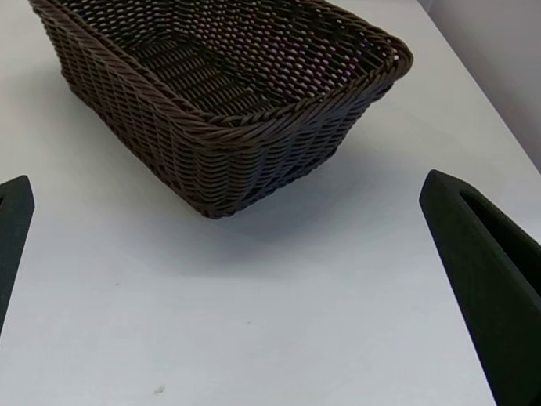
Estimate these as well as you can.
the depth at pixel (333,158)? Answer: Roughly 0.416 m from the viewpoint.
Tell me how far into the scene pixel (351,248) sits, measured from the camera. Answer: Pixel (351,248) sits about 0.344 m away.
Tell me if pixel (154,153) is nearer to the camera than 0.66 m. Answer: yes
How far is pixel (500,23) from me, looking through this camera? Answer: Depth: 0.576 m.
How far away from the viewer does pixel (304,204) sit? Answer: Maybe 0.370 m.
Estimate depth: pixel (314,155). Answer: About 0.373 m from the camera.
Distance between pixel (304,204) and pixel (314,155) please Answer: Roughly 0.036 m.
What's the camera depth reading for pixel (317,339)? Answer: Its depth is about 0.287 m.
